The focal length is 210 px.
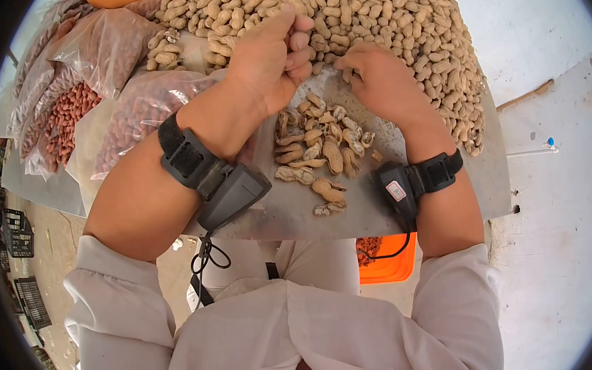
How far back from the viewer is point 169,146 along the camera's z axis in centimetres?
14.2

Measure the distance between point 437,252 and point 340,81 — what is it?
27.0cm

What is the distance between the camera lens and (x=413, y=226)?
0.241 m

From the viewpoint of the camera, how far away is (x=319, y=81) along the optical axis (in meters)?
0.269

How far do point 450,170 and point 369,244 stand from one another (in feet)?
2.817

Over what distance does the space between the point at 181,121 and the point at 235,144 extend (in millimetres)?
52

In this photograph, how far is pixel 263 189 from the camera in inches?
6.72

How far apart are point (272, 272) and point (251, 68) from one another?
1.680 feet

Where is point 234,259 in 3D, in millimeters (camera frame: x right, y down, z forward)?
(-147, 175, 467)

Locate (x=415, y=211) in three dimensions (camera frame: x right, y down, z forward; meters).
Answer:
(0.143, 0.034, 0.227)

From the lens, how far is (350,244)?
1.695ft

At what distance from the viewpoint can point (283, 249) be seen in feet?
2.050

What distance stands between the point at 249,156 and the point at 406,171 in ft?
0.568

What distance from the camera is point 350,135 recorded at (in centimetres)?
24.5

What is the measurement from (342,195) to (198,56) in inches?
10.04

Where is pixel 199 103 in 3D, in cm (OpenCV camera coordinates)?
(-7.7, -6.3, 14.7)

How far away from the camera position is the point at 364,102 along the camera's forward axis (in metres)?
0.220

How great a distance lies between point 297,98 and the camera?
0.848 feet
